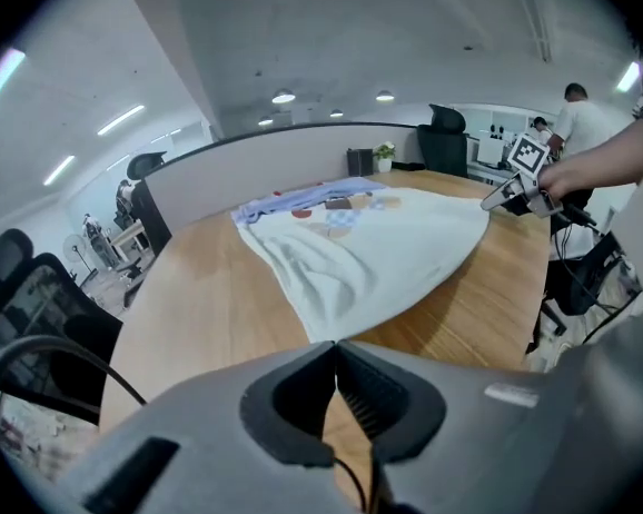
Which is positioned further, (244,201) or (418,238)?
(244,201)

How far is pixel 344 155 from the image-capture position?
2.363ft

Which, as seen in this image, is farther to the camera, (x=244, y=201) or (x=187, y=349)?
(x=244, y=201)

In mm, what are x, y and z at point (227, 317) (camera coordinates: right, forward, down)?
(-114, 182, 72)

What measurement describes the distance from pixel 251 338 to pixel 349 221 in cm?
25.3

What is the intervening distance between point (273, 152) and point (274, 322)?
656mm

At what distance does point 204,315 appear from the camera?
189 mm

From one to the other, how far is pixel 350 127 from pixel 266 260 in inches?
30.01

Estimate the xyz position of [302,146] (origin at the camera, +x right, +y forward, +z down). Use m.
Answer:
(-0.085, 0.627, -0.460)

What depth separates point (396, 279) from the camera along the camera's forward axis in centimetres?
18.6

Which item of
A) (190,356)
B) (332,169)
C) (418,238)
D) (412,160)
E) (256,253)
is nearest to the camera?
(190,356)

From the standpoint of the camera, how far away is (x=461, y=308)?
0.451ft

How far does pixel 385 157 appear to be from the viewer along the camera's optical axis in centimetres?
70.0

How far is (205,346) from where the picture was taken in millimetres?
152

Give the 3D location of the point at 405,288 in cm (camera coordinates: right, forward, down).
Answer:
(9.4, 17.3, 3.5)

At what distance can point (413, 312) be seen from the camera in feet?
0.488

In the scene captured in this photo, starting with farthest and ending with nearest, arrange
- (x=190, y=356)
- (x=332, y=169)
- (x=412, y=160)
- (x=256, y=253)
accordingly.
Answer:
(x=412, y=160) > (x=332, y=169) > (x=256, y=253) > (x=190, y=356)

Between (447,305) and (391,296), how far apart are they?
0.203 ft

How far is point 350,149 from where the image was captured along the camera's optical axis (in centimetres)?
70.1

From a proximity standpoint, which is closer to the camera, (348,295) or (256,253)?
(348,295)

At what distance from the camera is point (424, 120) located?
3.866m

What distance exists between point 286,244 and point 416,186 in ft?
1.640

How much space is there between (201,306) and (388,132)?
105.9 centimetres
